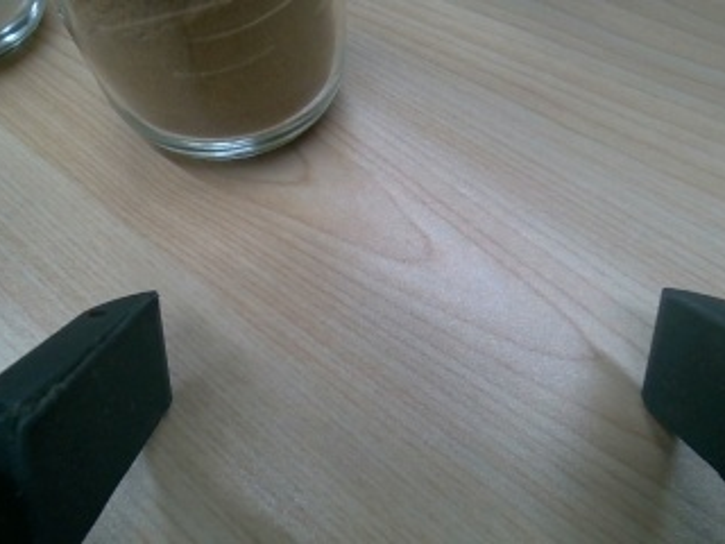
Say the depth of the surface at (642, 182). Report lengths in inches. 4.3 inches
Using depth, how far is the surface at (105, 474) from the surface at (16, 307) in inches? 2.0 inches
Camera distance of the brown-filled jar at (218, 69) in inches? 3.4 inches
